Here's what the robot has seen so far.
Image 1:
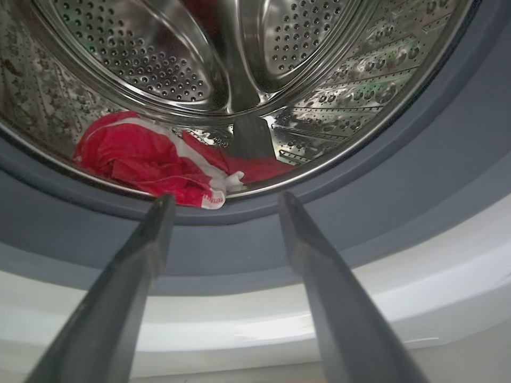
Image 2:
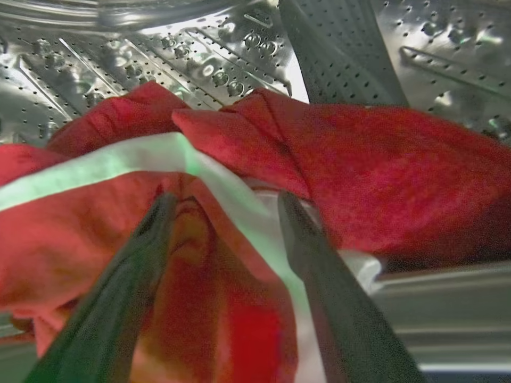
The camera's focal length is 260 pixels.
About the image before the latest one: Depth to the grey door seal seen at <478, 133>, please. Seen from the camera, the grey door seal seen at <478, 133> lies at a depth of 142 millimeters.
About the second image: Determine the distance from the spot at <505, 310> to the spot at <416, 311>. Measured in 3D, the distance from the spot at <505, 310> to the spot at <416, 311> is 23 millimeters.
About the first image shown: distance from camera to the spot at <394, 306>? The picture puts the spot at <394, 306> at a depth of 221 millimeters.
